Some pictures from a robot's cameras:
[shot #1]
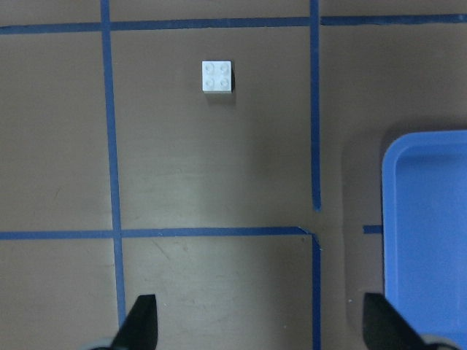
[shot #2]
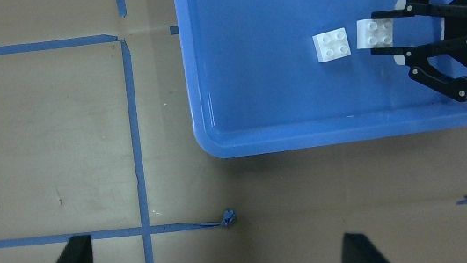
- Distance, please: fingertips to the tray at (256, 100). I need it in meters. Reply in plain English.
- The gap between the jaw tips and the tray at (256, 100) is about 0.340 meters.
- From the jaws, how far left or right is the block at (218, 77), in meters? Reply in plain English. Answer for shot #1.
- The lateral move that lines the hand up with the block at (218, 77) is 0.032 meters to the left.
